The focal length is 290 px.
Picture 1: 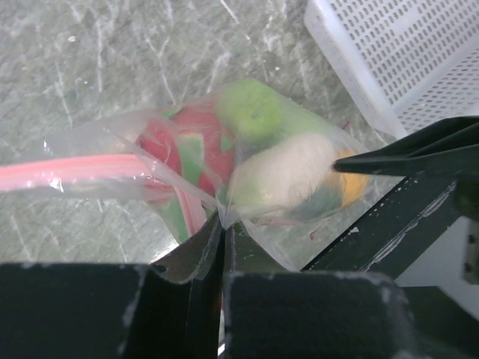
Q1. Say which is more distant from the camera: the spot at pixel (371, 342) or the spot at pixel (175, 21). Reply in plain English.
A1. The spot at pixel (175, 21) lies farther out.

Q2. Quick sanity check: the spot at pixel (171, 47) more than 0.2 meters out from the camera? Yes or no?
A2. Yes.

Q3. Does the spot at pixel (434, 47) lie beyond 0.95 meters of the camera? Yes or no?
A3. No.

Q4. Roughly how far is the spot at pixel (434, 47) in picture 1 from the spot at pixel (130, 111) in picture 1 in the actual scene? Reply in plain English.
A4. Close to 0.457 meters.

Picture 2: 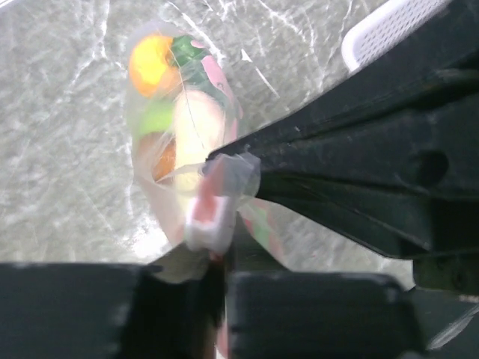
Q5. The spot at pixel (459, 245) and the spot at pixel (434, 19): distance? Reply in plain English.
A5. Best guess: 0.055 meters.

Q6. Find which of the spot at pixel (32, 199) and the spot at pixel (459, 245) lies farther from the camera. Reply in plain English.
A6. The spot at pixel (32, 199) is further away.

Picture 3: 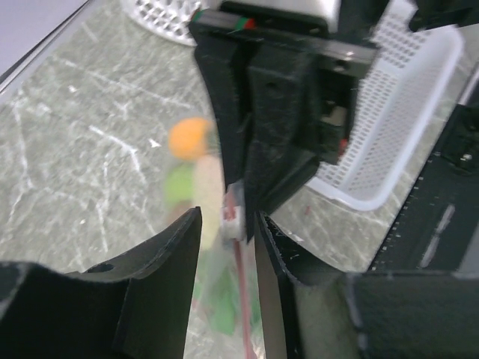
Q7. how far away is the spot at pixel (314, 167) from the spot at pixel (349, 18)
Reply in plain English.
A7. Estimated: 0.085 meters.

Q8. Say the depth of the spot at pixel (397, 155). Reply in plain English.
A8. 0.415 meters.

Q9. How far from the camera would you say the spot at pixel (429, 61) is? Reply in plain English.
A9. Looks like 0.491 meters.

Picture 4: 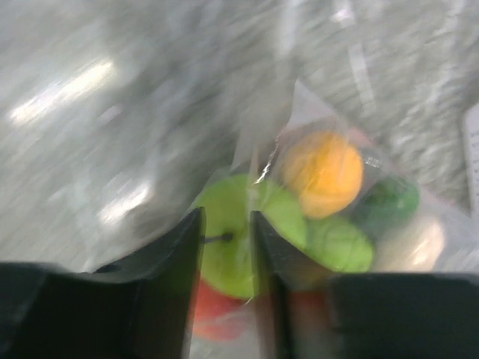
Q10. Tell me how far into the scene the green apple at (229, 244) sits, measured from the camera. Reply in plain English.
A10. Around 0.164 meters.

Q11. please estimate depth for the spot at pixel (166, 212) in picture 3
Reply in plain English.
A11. The spot at pixel (166, 212) in picture 3 sits about 0.490 meters away.

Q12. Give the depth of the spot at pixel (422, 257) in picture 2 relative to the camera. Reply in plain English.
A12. 0.095 meters or so.

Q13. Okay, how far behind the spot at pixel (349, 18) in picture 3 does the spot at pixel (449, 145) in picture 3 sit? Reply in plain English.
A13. by 0.383 meters

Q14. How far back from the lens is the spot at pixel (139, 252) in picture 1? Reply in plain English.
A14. About 0.389 meters from the camera.

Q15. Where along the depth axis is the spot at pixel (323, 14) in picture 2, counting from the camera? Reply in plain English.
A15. 0.467 meters, roughly.

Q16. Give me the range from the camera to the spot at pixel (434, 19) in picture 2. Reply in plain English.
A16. It's roughly 0.060 meters from the lens.

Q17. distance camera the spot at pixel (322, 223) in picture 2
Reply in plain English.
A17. Around 0.114 meters.

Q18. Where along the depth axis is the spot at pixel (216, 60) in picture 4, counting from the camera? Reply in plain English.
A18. That's 0.194 meters.

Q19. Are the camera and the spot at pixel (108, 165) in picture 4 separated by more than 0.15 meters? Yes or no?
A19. Yes.

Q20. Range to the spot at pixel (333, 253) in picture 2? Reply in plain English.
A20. Somewhere near 0.411 meters.

